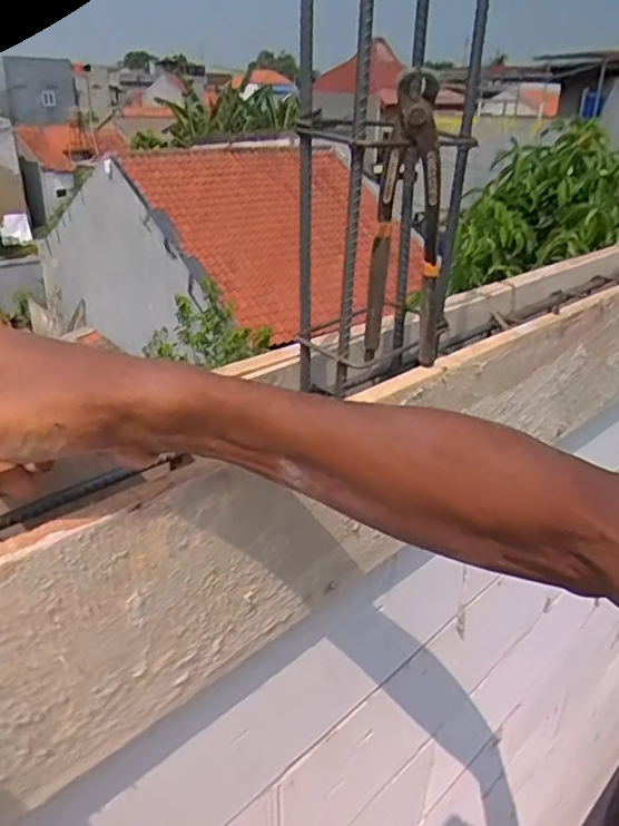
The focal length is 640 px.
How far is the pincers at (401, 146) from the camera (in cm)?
47.9
